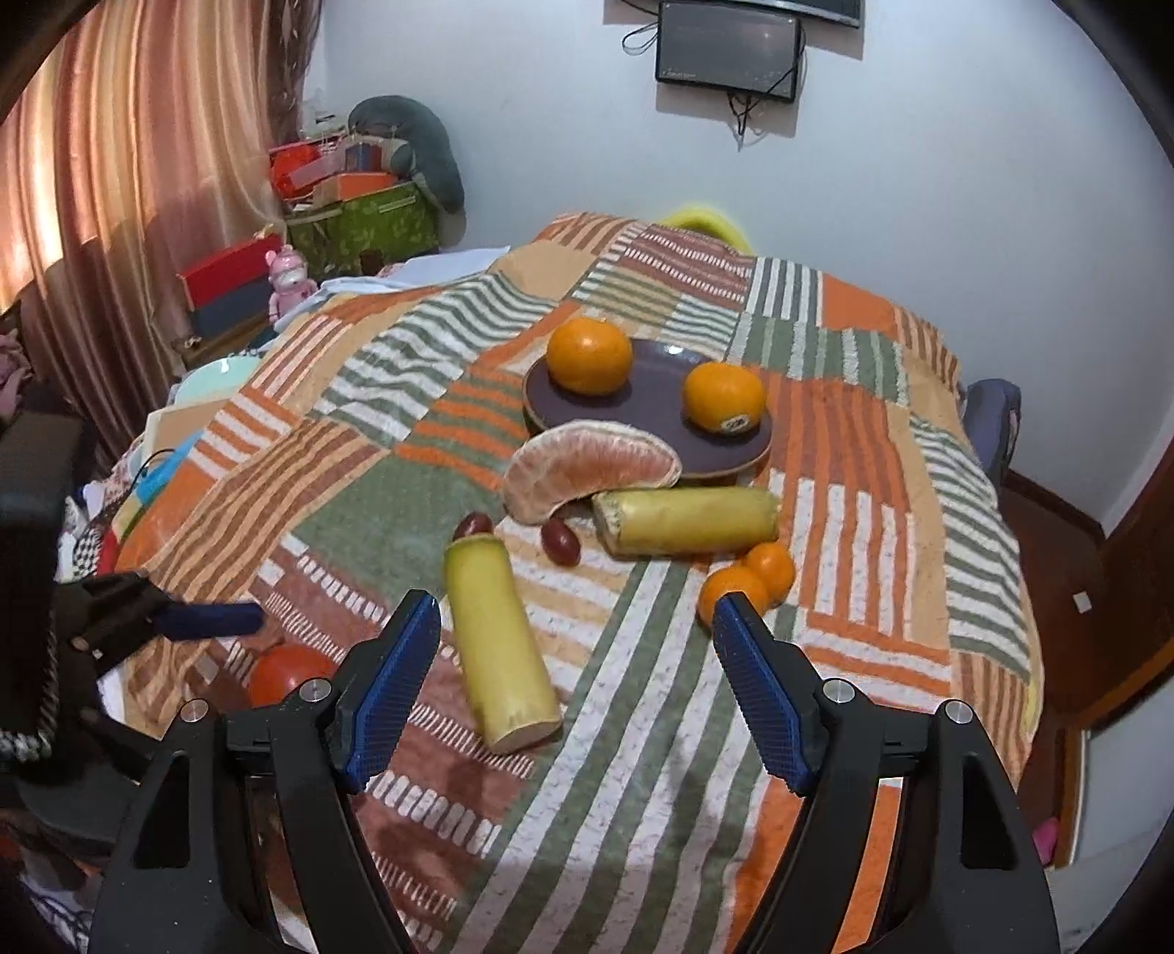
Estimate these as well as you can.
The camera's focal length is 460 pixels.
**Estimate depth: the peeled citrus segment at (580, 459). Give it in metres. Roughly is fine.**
approximately 0.26 metres

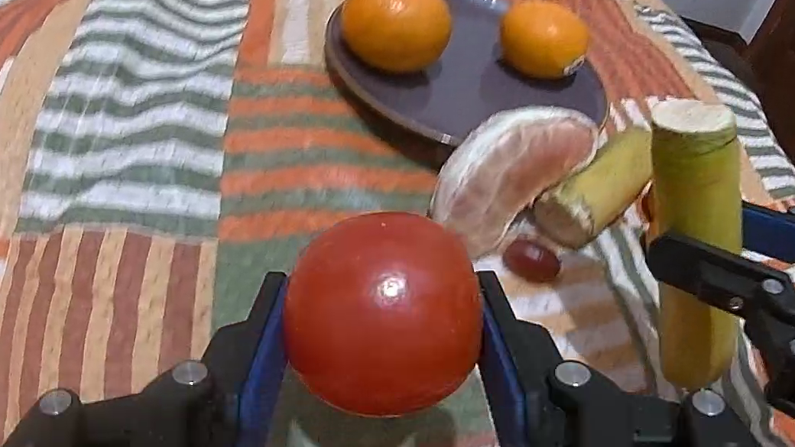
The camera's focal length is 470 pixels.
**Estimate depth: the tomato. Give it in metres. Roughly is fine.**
approximately 0.09 metres

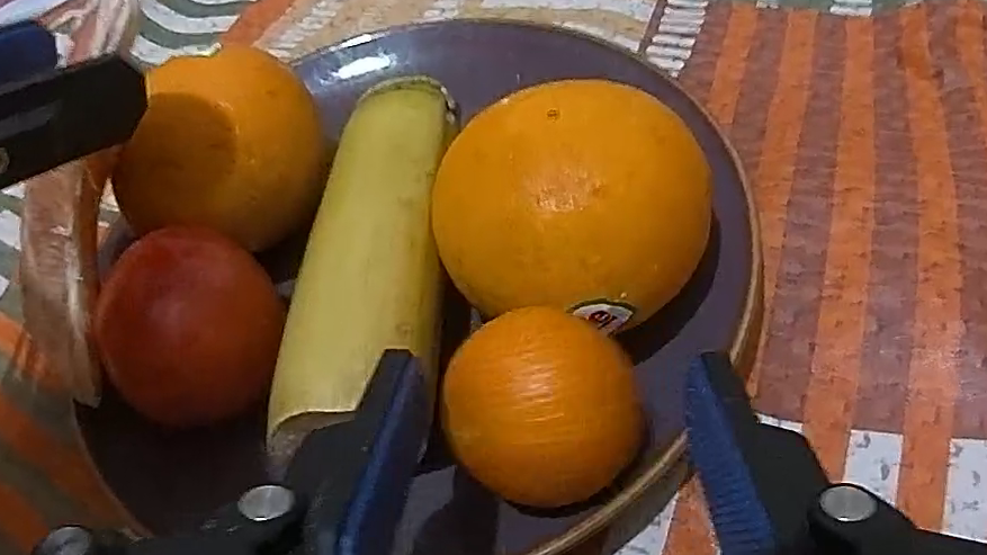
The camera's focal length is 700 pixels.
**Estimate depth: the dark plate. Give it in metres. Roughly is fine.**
approximately 0.12 metres

